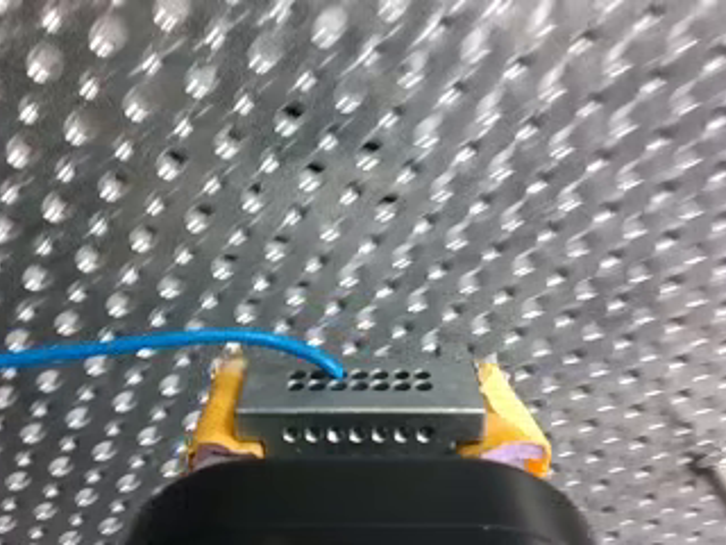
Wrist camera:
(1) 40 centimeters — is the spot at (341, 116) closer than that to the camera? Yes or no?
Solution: Yes.
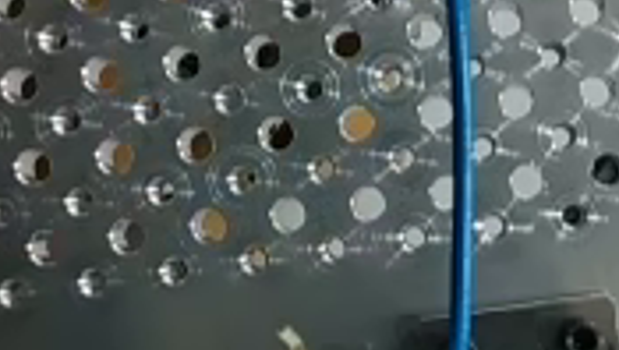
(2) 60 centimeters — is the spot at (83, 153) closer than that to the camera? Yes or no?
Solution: Yes.
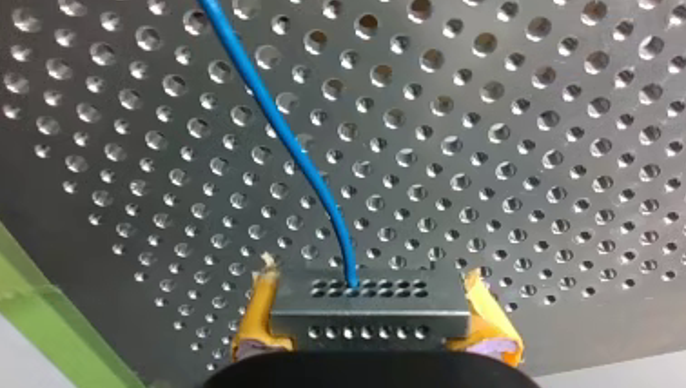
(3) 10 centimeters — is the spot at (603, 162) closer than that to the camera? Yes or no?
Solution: No.
